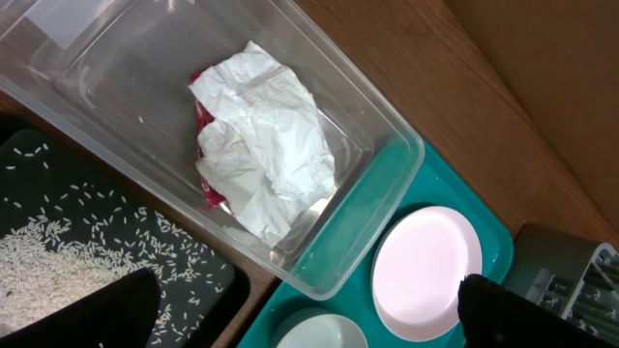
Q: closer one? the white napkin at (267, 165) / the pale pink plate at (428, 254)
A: the white napkin
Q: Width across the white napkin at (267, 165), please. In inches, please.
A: approx. 7.0 inches
